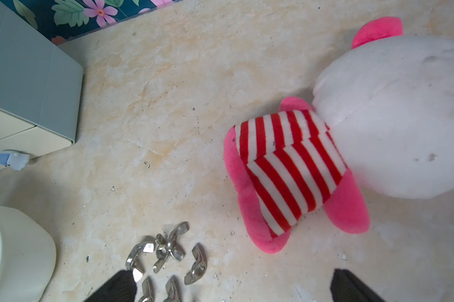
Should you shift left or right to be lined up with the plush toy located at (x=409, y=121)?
Right.
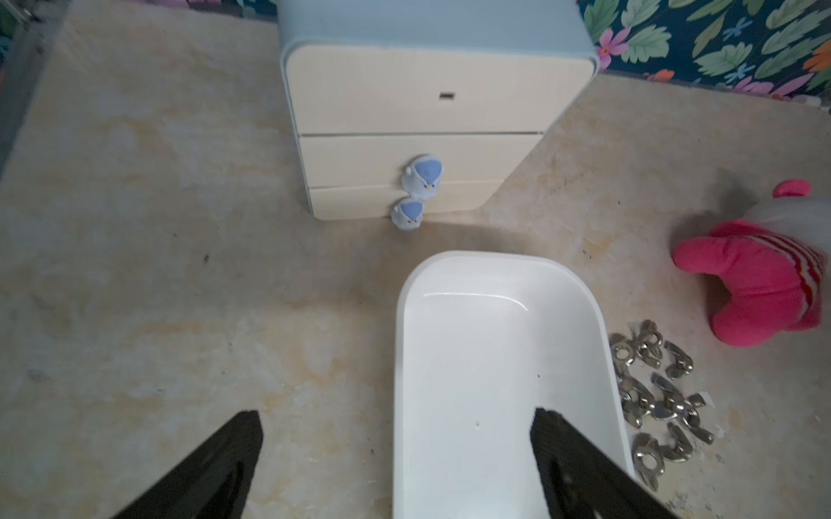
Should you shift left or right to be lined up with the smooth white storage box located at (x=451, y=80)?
Right.
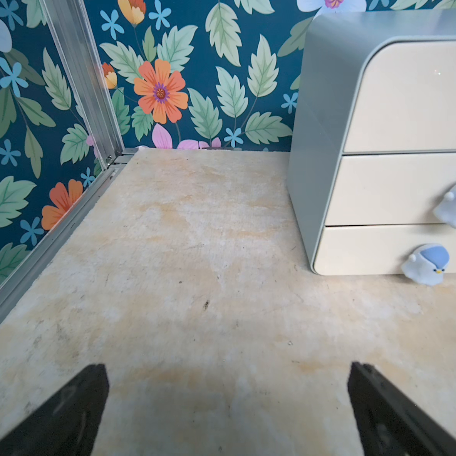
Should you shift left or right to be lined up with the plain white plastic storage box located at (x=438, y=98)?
Right.
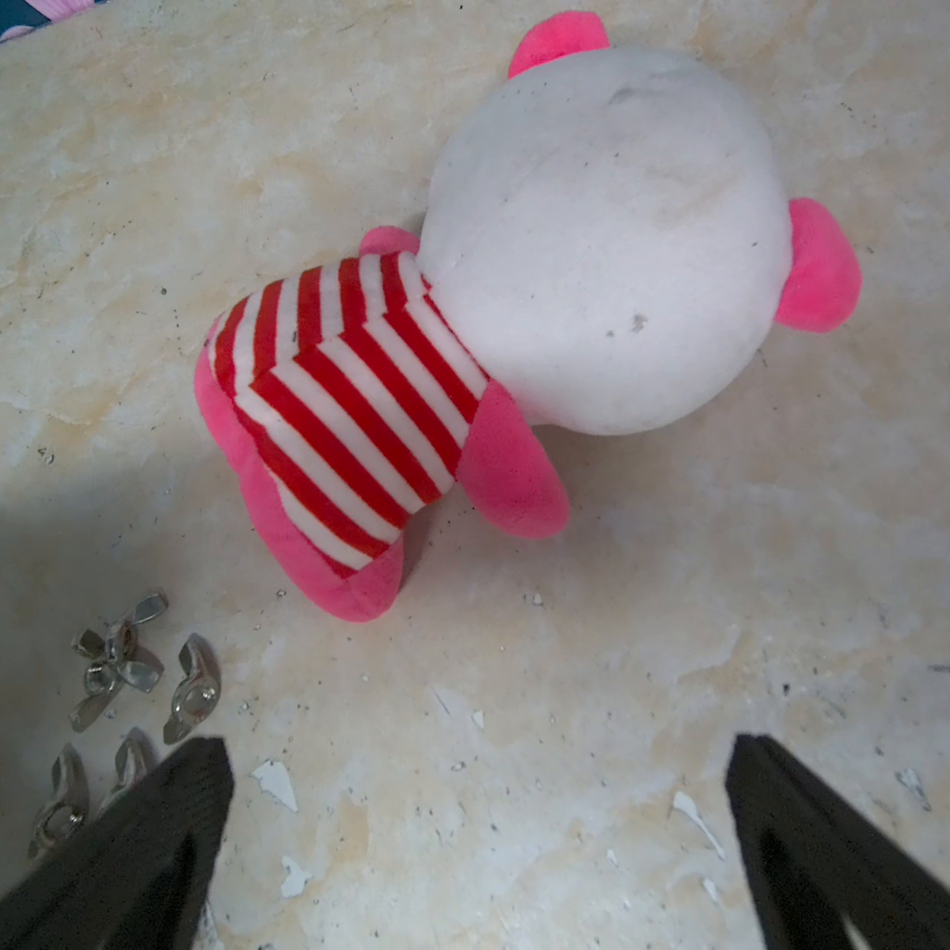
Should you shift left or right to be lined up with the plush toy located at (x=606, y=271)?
Right.
